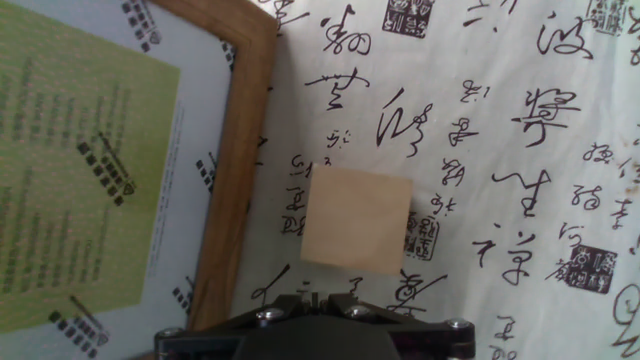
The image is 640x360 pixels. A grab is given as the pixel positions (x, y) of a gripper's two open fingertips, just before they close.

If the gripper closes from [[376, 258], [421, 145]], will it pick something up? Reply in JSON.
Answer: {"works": false, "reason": "finger_hits_object"}

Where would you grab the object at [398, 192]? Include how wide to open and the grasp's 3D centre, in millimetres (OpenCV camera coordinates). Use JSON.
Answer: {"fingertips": [[294, 207], [418, 227]], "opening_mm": 85, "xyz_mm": [23, 28, 309]}

